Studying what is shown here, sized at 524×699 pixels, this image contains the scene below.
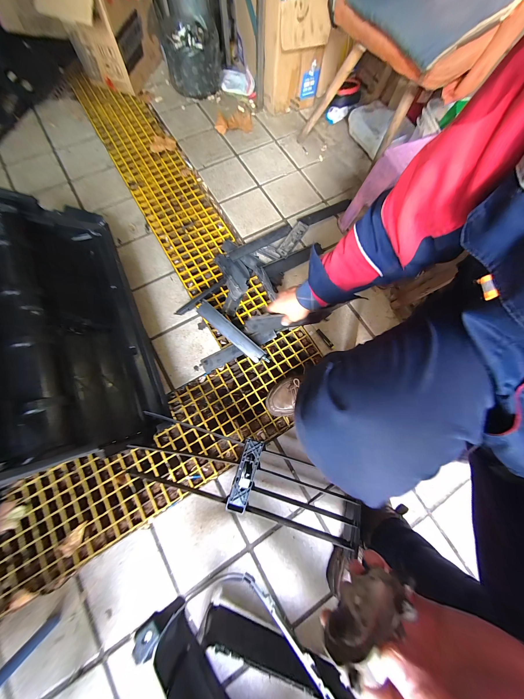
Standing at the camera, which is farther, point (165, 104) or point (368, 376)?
point (165, 104)

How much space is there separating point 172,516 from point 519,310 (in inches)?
32.92

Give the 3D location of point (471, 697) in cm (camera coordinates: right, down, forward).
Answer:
(14.3, 23.7, 15.2)

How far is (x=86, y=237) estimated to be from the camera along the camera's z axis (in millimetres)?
829

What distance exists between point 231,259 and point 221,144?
0.707 m

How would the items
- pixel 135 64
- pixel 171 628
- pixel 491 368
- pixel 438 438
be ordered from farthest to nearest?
pixel 135 64, pixel 171 628, pixel 491 368, pixel 438 438

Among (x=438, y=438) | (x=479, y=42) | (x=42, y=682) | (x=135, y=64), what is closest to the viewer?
(x=438, y=438)

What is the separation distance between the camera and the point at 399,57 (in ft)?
2.187

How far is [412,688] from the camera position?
151mm

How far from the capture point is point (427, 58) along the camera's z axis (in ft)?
2.095

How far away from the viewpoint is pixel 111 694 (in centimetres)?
54.8

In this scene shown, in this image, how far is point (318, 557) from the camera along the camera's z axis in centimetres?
63.5

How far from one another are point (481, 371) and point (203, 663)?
81.4cm

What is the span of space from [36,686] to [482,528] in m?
1.051

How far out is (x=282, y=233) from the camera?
2.974 feet

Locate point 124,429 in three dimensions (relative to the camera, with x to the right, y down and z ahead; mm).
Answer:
(-400, 231, 646)

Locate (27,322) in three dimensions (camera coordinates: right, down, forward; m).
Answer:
(-0.612, -0.071, 0.581)

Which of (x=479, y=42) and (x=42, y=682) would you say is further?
(x=479, y=42)

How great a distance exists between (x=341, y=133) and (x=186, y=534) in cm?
180.6

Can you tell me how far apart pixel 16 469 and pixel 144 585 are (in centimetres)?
49.3

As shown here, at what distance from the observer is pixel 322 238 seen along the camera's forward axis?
0.953 meters

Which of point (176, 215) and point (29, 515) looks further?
point (176, 215)

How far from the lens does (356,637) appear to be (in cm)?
17.7
